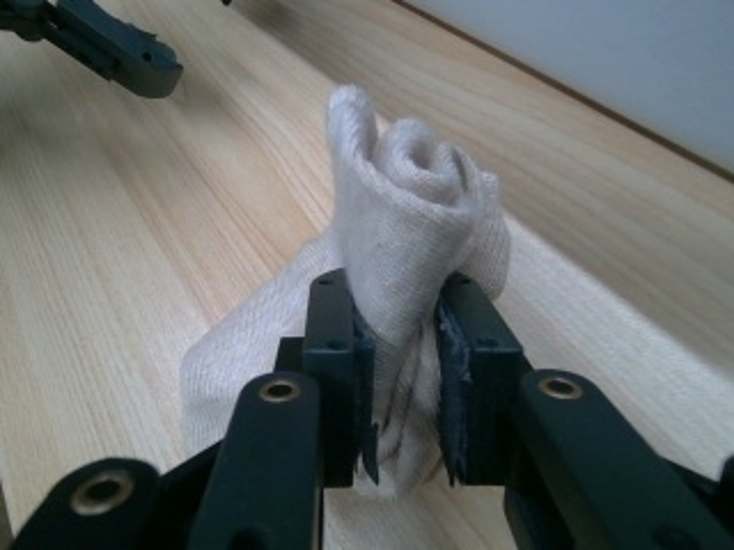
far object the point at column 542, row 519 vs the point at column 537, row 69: the point at column 537, row 69
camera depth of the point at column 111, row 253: 0.19 metres
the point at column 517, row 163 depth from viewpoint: 0.16 metres
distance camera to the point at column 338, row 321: 0.08 metres
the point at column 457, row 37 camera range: 0.19 metres
